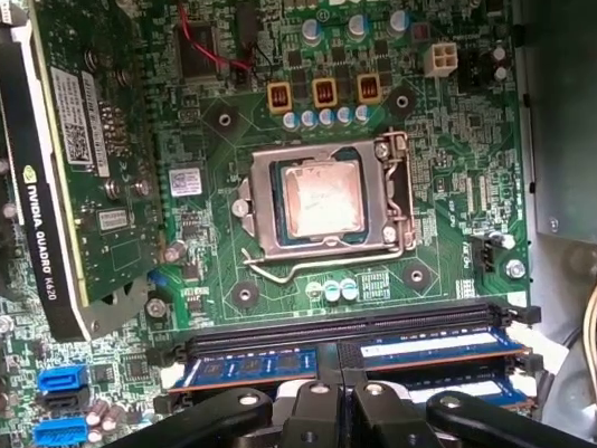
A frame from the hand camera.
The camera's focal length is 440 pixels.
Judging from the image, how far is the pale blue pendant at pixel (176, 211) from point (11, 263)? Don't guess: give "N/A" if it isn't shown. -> N/A
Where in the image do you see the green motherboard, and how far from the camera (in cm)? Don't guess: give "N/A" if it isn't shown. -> (224, 275), 19.2 cm
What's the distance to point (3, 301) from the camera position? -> ~19.2 cm
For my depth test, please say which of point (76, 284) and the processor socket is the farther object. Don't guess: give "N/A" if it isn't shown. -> the processor socket
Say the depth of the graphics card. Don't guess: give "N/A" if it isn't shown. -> ~11.7 cm
